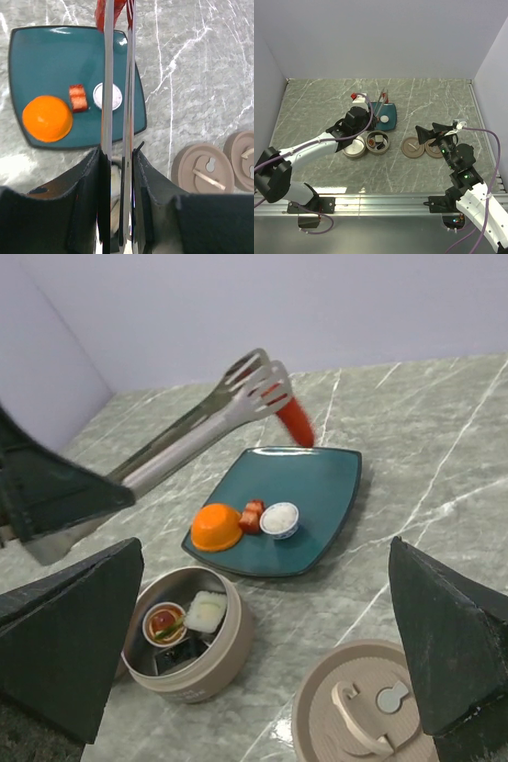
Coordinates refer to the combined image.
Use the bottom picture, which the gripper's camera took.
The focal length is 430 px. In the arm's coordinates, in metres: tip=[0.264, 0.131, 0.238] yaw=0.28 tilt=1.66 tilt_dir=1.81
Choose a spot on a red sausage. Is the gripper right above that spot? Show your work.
Red sausage: at (298, 419)
Where the gripper would land: (392, 736)
Error right in the image ≈ -0.029 m
Error up in the image ≈ 0.271 m
Image right, in the arm's axes = (cos(yaw), sin(yaw)) = (cos(0.28), sin(0.28)) = (0.961, 0.276)
Image up, in the arm's axes = (-sin(yaw), cos(yaw)) = (-0.276, 0.961)
Move = error right × image right + error up × image up = -0.029 × (0.961, 0.276) + 0.271 × (-0.276, 0.961) = (-0.103, 0.252) m
Goal = tip + move = (0.264, 0.131) + (-0.103, 0.252) = (0.161, 0.383) m
Length of the move = √((-0.103)² + 0.252²) = 0.272 m
Lined up (within 0.02 m)? 0.272 ≥ 0.02, so no
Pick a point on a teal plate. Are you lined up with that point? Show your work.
Teal plate: at (330, 493)
Where the gripper would land: (392, 736)
Error right in the image ≈ -0.025 m
Error up in the image ≈ 0.246 m
Image right, in the arm's axes = (cos(yaw), sin(yaw)) = (cos(0.28), sin(0.28)) = (0.961, 0.276)
Image up, in the arm's axes = (-sin(yaw), cos(yaw)) = (-0.276, 0.961)
Move = error right × image right + error up × image up = -0.025 × (0.961, 0.276) + 0.246 × (-0.276, 0.961) = (-0.092, 0.230) m
Goal = tip + move = (0.264, 0.131) + (-0.092, 0.230) = (0.172, 0.361) m
Length of the move = √((-0.092)² + 0.230²) = 0.248 m
Lined up (within 0.02 m)? 0.248 ≥ 0.02, so no
